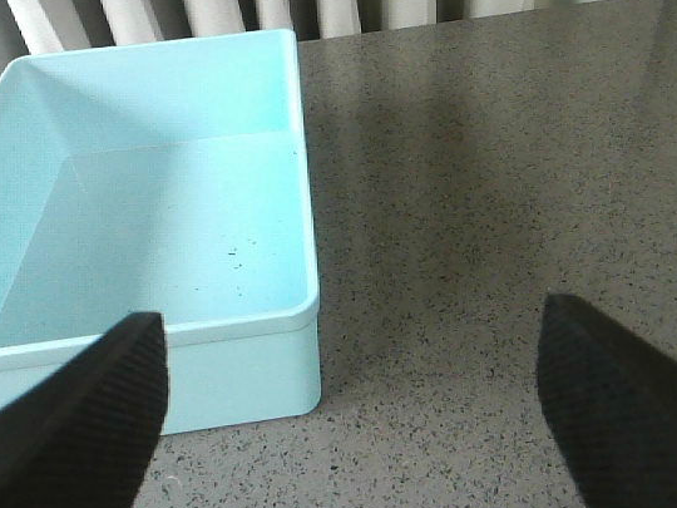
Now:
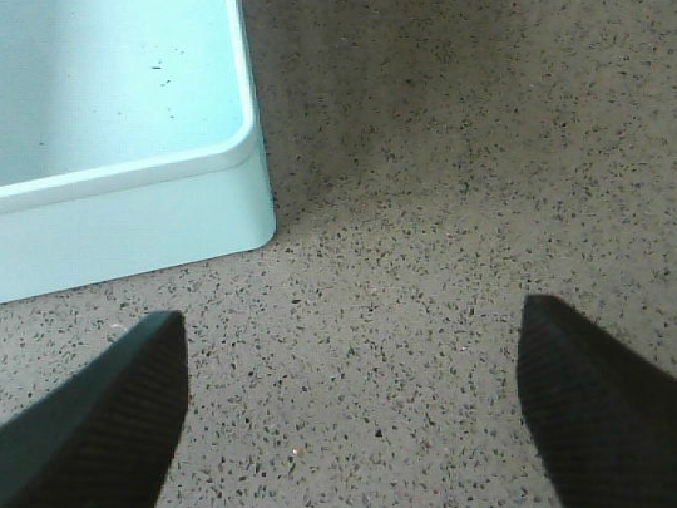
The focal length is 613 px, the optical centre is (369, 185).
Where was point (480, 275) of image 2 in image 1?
[504, 456]
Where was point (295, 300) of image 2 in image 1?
[333, 466]
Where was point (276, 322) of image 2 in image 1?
[314, 487]
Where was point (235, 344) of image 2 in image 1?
[275, 504]
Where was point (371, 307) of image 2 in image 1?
[403, 479]
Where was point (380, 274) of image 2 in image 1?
[412, 448]
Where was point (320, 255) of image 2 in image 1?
[358, 426]
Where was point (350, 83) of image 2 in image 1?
[392, 276]
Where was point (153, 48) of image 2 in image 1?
[231, 238]
